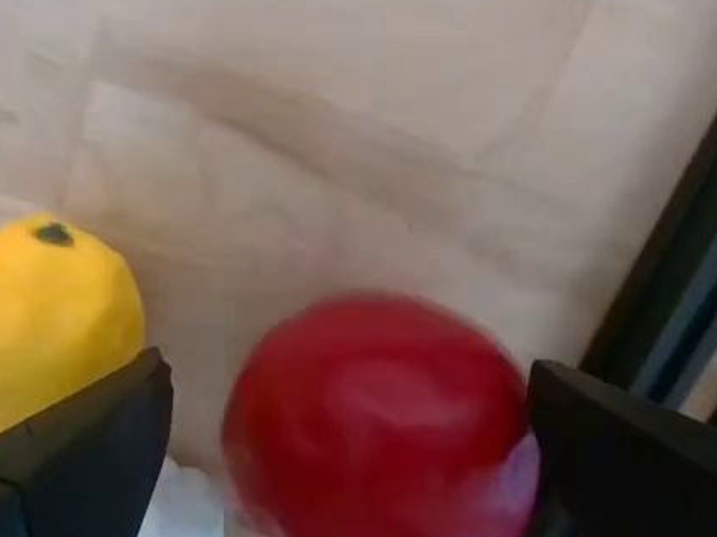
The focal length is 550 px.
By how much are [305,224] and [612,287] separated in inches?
3.62

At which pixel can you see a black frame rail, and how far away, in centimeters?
[712,231], 15.2 centimeters

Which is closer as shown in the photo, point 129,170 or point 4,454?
point 4,454

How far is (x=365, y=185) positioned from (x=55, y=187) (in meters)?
0.077

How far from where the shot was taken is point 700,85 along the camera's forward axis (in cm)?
15.3

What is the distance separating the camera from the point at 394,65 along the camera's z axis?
0.136 meters

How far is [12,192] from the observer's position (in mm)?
126

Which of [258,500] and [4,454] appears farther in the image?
[258,500]

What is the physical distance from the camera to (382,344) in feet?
0.356

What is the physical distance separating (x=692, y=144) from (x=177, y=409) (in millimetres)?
159

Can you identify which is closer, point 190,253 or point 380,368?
point 380,368

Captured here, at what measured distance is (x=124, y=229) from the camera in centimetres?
13.4

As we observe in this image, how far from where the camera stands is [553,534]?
0.173m

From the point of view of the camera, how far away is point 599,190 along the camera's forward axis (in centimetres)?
15.6

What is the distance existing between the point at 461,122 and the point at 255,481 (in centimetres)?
9.9

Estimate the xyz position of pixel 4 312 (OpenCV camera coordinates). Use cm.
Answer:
(-6.8, 0.8, 9.8)

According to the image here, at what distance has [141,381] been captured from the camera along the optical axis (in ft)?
0.282

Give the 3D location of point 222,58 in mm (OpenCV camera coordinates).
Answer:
(-32, -49, 127)
